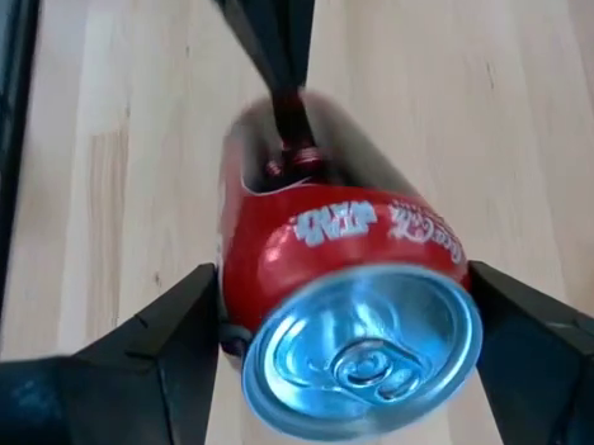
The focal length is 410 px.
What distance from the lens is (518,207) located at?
1.012 feet

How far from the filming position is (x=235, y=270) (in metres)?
0.09

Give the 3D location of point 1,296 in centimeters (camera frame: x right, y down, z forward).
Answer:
(-23.2, 5.8, 32.5)

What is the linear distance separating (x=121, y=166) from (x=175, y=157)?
0.151 ft

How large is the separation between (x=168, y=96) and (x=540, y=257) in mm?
321

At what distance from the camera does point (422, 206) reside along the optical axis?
0.280ft

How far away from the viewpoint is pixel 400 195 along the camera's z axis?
0.279ft

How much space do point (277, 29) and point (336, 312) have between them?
112 millimetres

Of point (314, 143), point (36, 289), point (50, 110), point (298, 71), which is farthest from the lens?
point (50, 110)

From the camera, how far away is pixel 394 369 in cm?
8.4

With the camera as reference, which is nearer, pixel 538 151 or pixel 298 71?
pixel 298 71

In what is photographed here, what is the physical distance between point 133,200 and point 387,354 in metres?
0.29

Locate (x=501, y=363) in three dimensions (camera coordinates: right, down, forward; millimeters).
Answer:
(41, 29, 83)

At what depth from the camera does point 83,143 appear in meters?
0.35

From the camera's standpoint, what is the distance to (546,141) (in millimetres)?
319

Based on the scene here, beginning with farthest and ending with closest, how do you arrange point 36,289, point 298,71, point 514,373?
point 36,289, point 298,71, point 514,373

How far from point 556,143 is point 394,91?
0.13 metres

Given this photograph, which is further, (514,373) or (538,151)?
(538,151)

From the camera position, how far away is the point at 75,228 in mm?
332

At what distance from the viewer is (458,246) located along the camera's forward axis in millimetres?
87

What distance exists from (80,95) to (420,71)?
0.960ft

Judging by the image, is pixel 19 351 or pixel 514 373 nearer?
pixel 514 373

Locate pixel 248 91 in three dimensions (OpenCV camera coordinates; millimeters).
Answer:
(-41, -110, 349)
